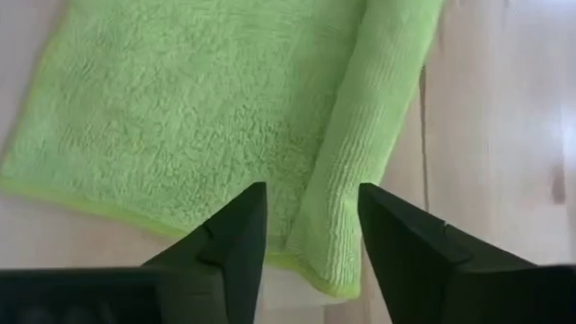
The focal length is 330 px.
Is the separation between the roll seen at 366,133 and the tool tip below 40 mm? True or false? Answer: false
